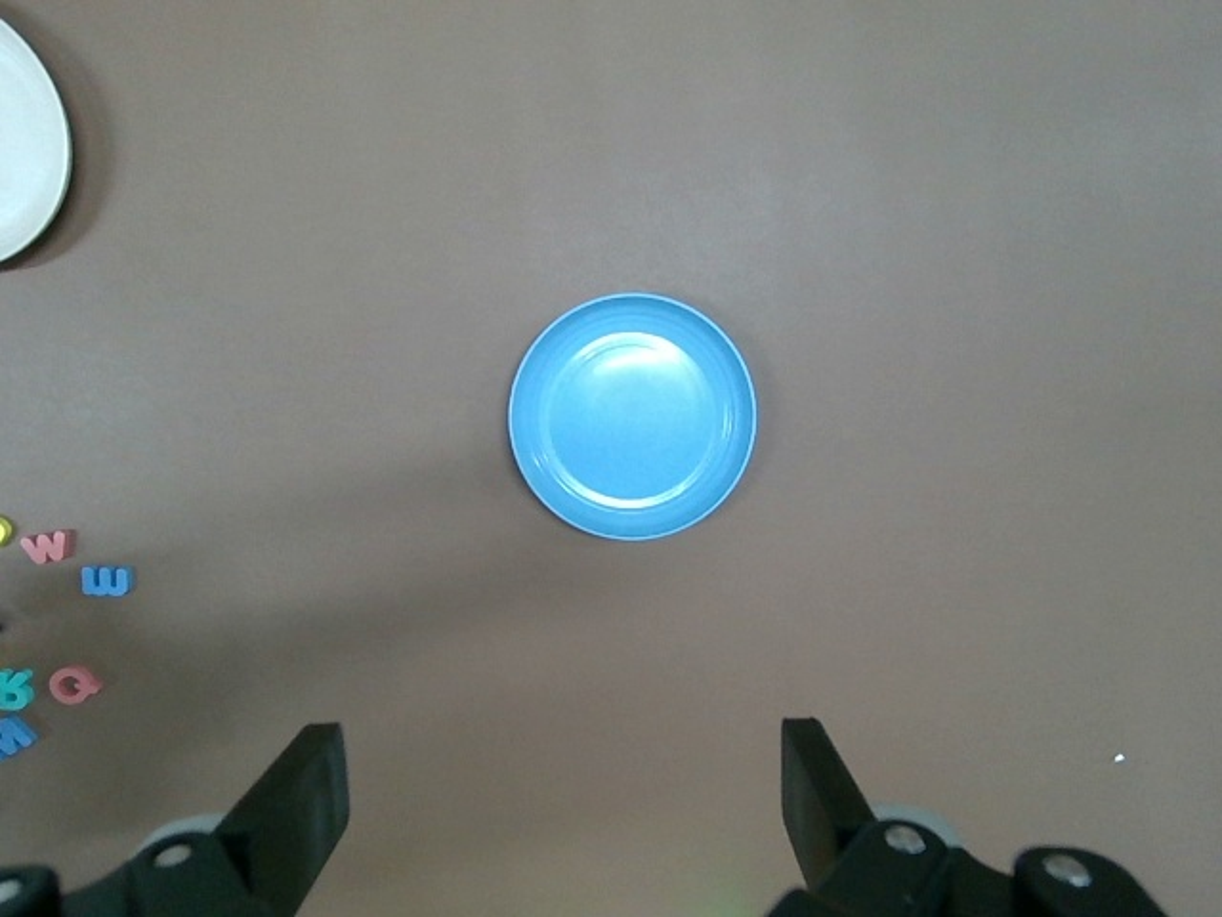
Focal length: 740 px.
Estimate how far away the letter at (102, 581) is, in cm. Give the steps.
True size ≈ 4.2 cm
Opposite edges: (82, 580), (132, 583)
Size in pixels = √((132 − 82)² + (583 − 580)²) = 50 px
Distance = focal length × true size ÷ size in pixels = 740 × 4.2 ÷ 50 = 62.2 cm
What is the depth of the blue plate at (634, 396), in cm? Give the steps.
True size ≈ 19.6 cm
Opposite edges: (545, 503), (719, 329)
Size in pixels = √((719 − 545)² + (503 − 329)²) = 246 px
Distance = focal length × true size ÷ size in pixels = 740 × 19.6 ÷ 246 = 59.0 cm
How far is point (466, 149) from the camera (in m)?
0.57
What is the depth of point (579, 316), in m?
0.58
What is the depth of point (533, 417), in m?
0.59
